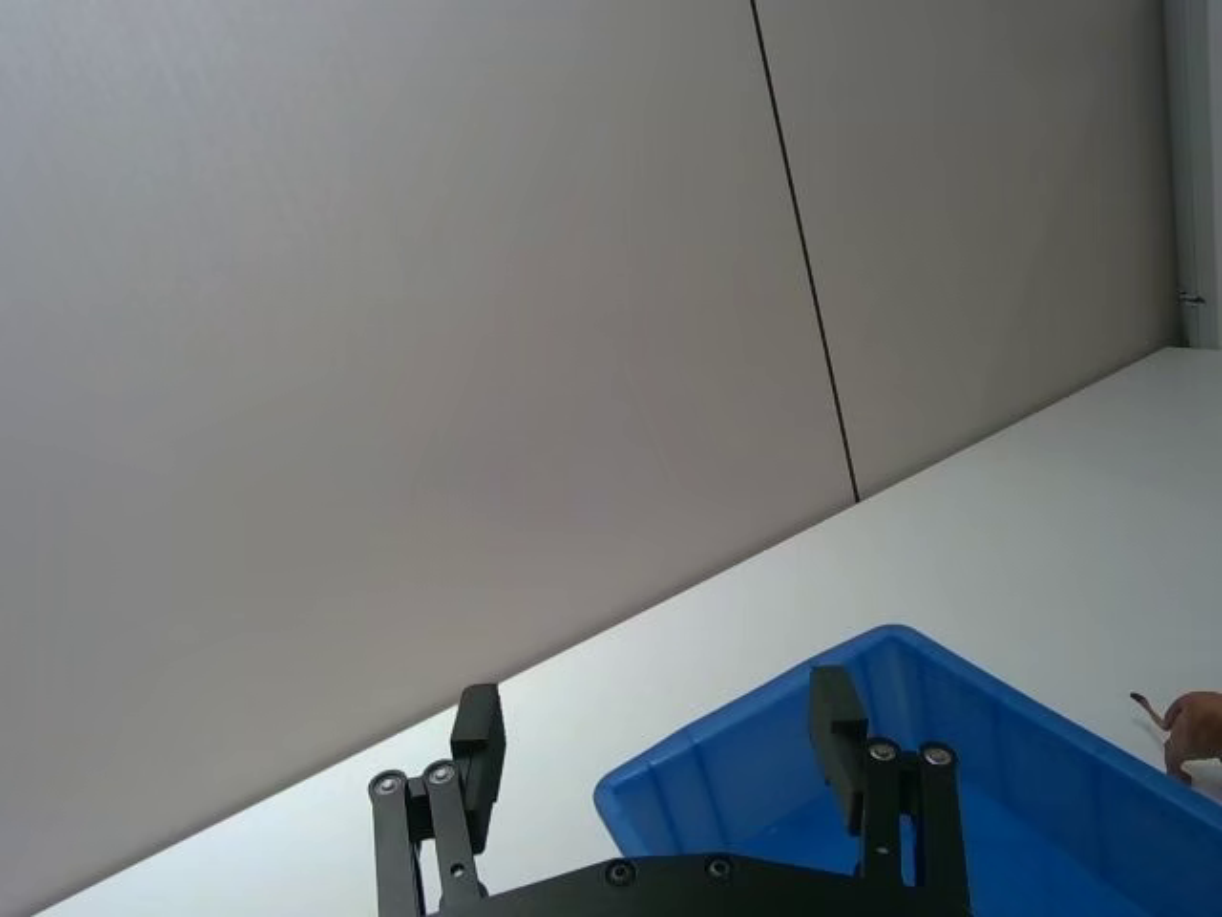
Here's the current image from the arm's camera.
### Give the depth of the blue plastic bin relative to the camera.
12.1 inches

